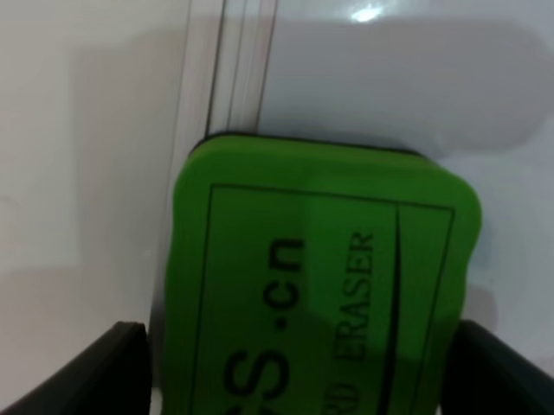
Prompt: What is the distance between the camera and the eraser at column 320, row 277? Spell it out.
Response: ten centimetres

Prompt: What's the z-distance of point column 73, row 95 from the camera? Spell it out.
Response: twelve centimetres

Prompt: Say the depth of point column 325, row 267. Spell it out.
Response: ten centimetres

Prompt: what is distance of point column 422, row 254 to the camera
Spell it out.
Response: ten centimetres

